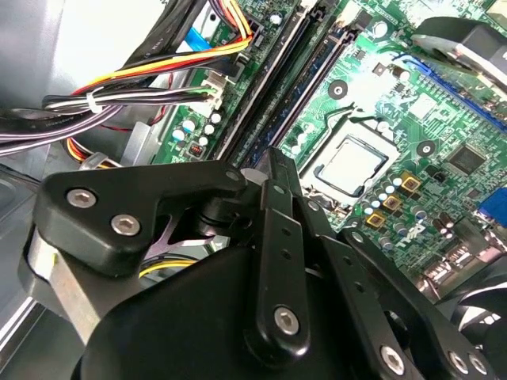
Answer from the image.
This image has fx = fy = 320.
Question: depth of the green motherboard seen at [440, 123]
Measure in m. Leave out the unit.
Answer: 0.201

